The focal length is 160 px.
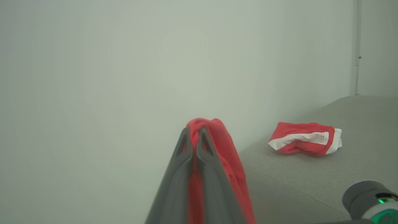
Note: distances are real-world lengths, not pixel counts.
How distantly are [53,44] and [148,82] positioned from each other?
271 mm

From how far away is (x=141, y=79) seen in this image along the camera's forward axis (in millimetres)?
542

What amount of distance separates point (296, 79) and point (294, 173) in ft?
2.458

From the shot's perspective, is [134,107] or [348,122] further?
[348,122]

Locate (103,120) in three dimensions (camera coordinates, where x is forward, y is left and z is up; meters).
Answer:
(0.501, 0.307, -0.025)

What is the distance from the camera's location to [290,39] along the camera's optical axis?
2.896ft

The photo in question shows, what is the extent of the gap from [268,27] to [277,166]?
661 millimetres

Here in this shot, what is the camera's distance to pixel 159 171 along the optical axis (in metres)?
0.626

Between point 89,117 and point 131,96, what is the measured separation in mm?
145

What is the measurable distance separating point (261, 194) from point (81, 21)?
0.745m

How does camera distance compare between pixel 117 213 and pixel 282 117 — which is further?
pixel 282 117

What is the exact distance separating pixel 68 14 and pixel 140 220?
735 millimetres

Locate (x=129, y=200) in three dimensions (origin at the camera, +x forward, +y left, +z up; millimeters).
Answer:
(583, 265, -337)

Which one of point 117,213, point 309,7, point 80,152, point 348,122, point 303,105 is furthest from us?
point 303,105

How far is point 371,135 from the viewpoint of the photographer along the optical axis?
51.1 cm

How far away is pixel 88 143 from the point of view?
48.9cm

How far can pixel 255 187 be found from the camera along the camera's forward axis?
0.519 m

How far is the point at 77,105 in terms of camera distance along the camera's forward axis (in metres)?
0.461

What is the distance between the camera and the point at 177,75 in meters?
0.606

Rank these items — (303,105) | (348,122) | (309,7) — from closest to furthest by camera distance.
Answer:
(348,122) < (309,7) < (303,105)

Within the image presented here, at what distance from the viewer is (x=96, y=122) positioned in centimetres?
49.2

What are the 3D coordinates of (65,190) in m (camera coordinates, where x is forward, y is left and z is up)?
(0.471, 0.424, -0.248)

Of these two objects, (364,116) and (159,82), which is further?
(364,116)
